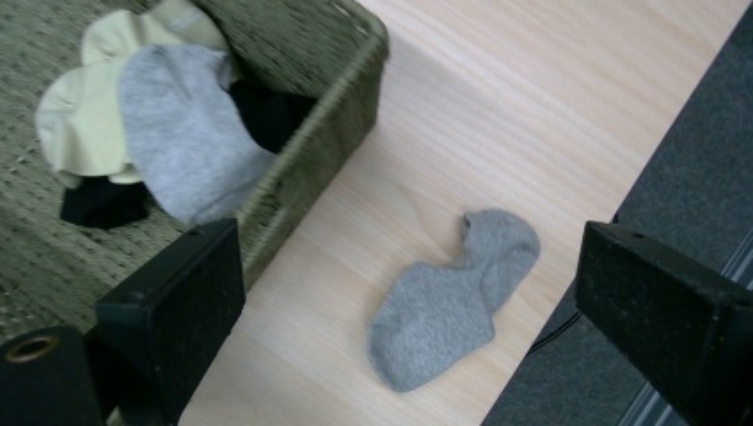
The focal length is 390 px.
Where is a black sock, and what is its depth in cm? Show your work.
Pixel: (96, 205)
Opposite edges: (104, 176), (104, 228)
Size in pixels = 228 - 176 = 52 px
Real size ≈ 3.4 cm
Distance from the camera = focal length * real size / size in pixels = 390 * 3.4 / 52 = 25.5 cm
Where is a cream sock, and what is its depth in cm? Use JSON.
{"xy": [77, 114], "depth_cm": 24.9}
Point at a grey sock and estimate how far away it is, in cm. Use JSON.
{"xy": [183, 134], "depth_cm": 22.3}
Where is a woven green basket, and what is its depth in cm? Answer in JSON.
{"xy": [350, 80], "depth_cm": 16.6}
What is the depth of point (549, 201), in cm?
28.4
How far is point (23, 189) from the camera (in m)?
0.277
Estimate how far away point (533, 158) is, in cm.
28.5
